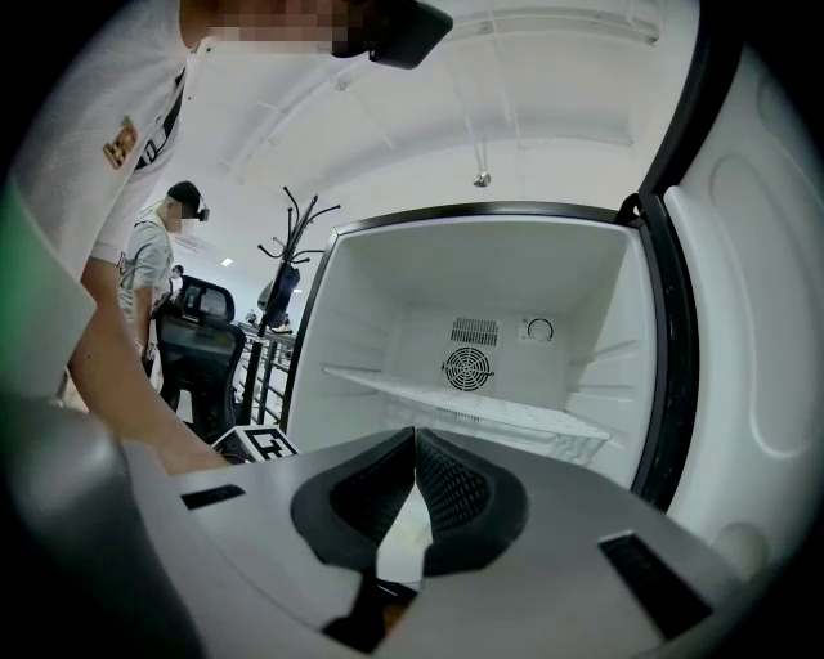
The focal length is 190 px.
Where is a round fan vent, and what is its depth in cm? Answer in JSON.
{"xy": [468, 364], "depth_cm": 38.8}
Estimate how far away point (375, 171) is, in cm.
259.4
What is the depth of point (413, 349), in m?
0.439
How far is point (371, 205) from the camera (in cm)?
321.2
